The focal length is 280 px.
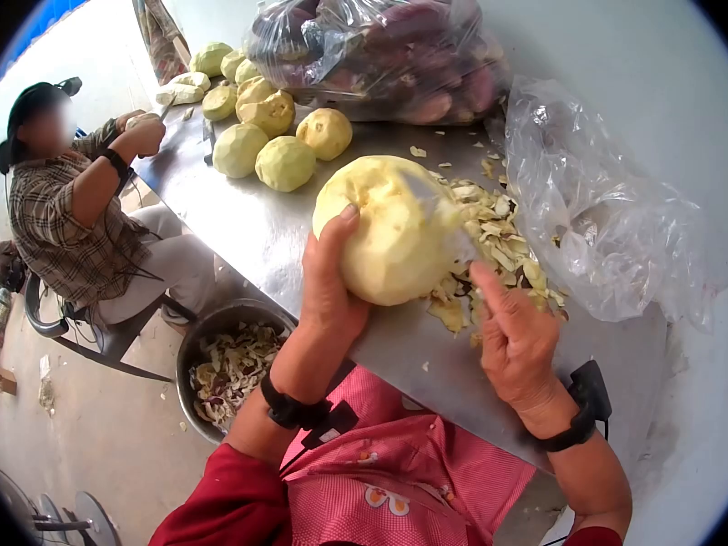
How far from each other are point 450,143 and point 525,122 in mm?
170

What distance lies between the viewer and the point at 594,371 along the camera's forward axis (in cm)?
21.4

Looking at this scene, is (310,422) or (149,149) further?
(149,149)

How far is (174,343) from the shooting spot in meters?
1.098

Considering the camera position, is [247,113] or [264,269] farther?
[247,113]

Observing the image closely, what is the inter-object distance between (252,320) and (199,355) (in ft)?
0.900

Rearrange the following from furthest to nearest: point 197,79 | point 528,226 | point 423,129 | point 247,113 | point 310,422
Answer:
1. point 197,79
2. point 423,129
3. point 247,113
4. point 528,226
5. point 310,422

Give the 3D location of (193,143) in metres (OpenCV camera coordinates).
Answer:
(-0.388, -0.296, 0.502)

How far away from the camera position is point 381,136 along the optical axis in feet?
1.594

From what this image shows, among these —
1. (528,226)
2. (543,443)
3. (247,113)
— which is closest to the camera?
(543,443)

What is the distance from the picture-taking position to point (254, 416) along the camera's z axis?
0.820 ft

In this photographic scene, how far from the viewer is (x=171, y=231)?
3.040ft

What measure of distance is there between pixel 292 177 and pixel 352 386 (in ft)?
1.114

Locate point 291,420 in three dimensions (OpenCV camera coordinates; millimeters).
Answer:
(-76, 150, 252)

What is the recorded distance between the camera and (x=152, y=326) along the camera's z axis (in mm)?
1142

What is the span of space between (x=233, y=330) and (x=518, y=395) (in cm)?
111.1

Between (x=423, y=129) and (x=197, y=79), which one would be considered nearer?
(x=423, y=129)

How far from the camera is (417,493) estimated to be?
0.315 meters

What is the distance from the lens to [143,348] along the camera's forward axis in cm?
106.4

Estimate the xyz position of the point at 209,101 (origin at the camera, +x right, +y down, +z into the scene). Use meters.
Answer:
(-0.362, -0.400, 0.488)

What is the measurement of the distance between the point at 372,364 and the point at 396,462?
249 millimetres

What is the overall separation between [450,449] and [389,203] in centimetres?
44.6

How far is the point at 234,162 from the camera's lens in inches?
14.35
